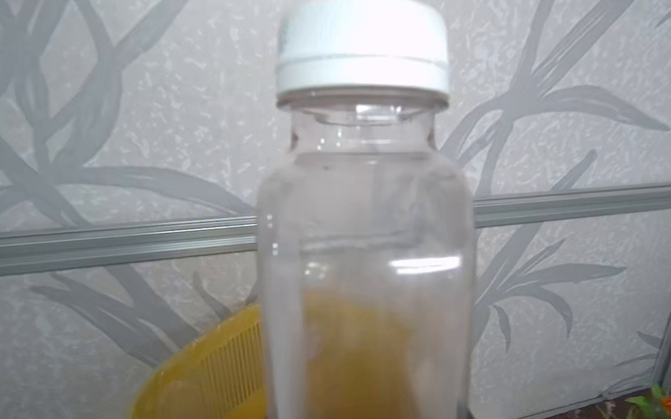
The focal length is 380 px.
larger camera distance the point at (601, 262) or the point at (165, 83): point at (601, 262)
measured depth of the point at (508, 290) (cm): 58.5
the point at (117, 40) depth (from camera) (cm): 37.5
